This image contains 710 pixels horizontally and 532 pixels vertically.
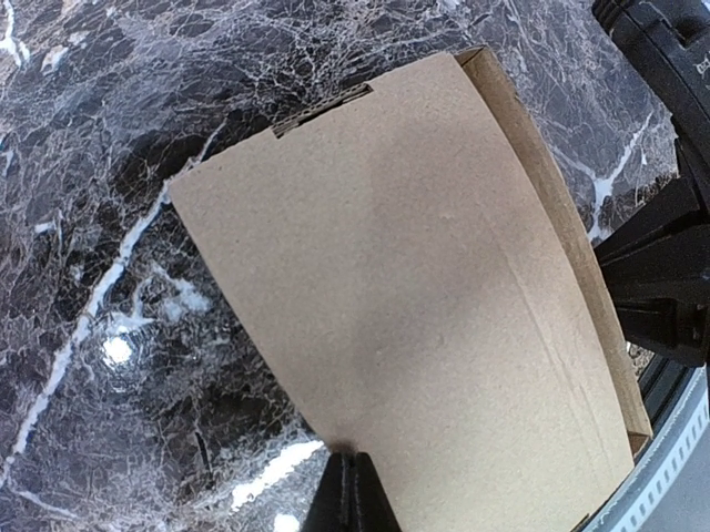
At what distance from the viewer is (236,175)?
0.289 ft

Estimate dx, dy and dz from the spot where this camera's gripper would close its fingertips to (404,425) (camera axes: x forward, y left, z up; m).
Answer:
(0.002, -0.013, 0.012)

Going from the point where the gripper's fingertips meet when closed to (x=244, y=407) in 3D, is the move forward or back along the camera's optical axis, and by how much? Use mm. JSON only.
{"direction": "forward", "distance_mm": 45}

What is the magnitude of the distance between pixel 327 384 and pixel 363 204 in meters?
0.045

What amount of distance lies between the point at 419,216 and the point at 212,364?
0.094m

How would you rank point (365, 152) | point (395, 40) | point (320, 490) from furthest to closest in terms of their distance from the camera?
point (395, 40) > point (365, 152) > point (320, 490)

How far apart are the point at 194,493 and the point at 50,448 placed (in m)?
0.069

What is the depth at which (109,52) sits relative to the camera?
0.129 meters

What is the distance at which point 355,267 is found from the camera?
93 millimetres

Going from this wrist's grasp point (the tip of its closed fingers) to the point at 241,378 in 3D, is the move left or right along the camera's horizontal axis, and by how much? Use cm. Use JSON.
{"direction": "left", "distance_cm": 4.2}

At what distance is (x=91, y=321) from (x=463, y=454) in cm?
14.1

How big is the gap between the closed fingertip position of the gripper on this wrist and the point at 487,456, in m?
0.040

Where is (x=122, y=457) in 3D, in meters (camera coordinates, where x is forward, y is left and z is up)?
(0.125, 0.092, -0.078)

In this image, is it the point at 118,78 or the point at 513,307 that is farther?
the point at 118,78

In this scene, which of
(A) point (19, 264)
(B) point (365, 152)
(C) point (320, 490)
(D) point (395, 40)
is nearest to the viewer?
(C) point (320, 490)

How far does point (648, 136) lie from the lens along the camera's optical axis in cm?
19.2

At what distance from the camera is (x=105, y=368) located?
12.6 centimetres

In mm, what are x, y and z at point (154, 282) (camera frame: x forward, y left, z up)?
(132, 72, -6)

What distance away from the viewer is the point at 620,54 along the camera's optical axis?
192 millimetres

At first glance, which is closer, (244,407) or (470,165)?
(470,165)

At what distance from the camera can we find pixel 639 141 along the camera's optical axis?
189 mm

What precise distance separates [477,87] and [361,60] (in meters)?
0.064

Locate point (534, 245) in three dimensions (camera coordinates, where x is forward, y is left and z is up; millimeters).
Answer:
(103, -56, 6)

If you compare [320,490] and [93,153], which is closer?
[320,490]

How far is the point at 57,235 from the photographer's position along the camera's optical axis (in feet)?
0.407

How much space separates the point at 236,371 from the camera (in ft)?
0.450

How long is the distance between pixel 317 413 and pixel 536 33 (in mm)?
227
